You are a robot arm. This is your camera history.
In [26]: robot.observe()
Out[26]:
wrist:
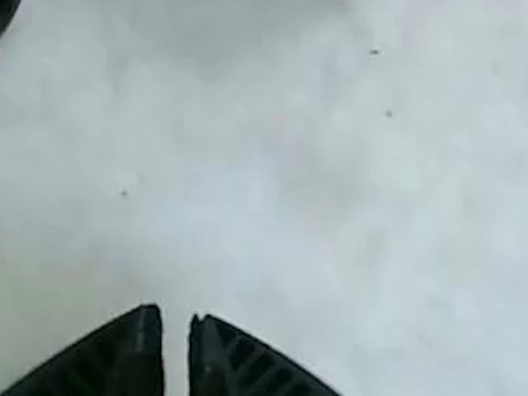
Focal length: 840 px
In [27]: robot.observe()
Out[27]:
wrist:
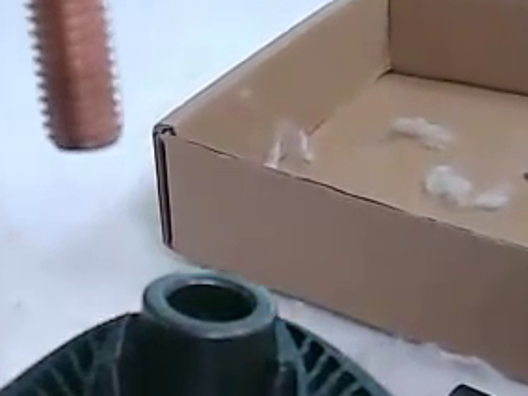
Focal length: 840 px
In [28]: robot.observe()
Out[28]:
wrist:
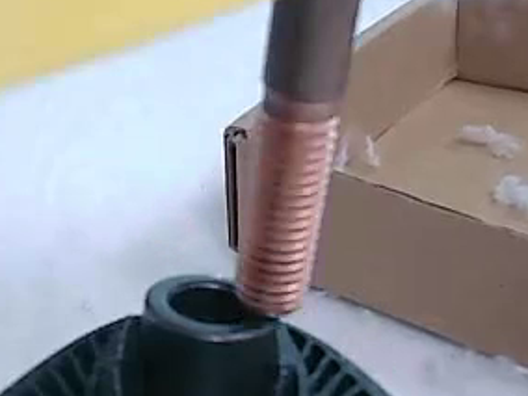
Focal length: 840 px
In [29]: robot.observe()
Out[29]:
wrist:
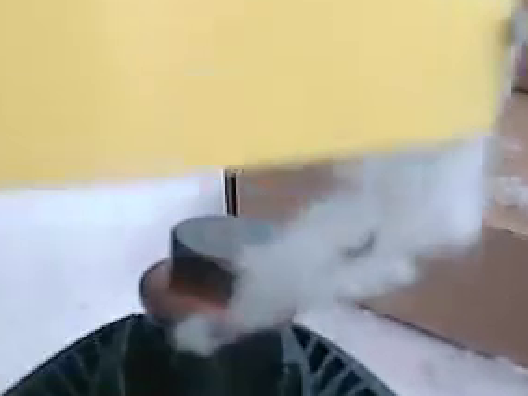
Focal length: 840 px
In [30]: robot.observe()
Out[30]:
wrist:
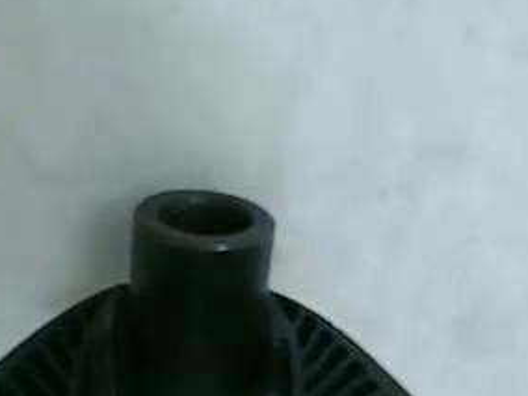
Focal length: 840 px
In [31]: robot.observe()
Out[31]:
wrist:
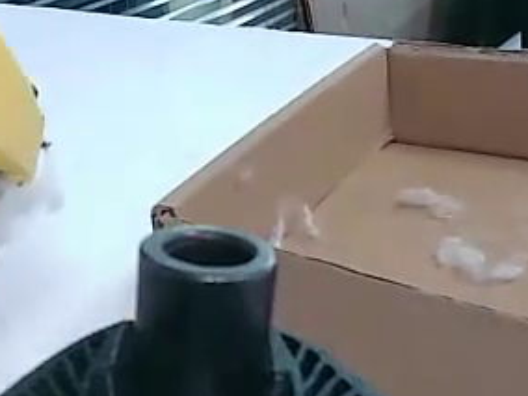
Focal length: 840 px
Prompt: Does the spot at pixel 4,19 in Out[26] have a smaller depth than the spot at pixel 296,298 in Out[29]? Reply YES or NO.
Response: NO.

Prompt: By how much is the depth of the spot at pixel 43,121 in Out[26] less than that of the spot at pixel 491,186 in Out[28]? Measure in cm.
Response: 13.0 centimetres.

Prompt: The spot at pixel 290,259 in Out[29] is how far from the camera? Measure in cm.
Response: 11.5 centimetres.

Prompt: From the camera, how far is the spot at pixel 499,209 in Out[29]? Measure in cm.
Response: 27.0 centimetres.

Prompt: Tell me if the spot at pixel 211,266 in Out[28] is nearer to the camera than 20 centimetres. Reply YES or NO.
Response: NO.

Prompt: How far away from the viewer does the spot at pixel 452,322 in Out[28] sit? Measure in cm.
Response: 21.7 centimetres.

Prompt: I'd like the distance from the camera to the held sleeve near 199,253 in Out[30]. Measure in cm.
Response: 11.3 centimetres.

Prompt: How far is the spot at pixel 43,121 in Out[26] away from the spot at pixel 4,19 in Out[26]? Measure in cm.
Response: 1.9 centimetres.

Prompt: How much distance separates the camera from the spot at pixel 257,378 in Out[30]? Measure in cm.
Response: 12.4 centimetres.

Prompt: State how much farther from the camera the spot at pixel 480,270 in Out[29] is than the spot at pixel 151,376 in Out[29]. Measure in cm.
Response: 8.3 centimetres.

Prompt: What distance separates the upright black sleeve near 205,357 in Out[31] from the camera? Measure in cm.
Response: 11.5 centimetres.

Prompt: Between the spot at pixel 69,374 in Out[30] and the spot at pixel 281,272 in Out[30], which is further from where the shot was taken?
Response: The spot at pixel 281,272 in Out[30].

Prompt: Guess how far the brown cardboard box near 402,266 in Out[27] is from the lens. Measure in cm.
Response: 20.9 centimetres.

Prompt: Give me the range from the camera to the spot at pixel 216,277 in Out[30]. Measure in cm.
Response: 11.5 centimetres.

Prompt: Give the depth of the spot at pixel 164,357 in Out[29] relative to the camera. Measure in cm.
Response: 11.9 centimetres.

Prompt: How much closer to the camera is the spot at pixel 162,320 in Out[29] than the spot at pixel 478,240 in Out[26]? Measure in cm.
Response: 4.4 centimetres.

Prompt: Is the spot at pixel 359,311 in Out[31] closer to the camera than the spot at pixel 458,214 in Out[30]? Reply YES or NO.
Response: NO.

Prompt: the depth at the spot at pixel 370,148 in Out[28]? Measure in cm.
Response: 29.9 centimetres.

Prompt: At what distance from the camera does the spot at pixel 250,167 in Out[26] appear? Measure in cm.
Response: 15.6 centimetres.

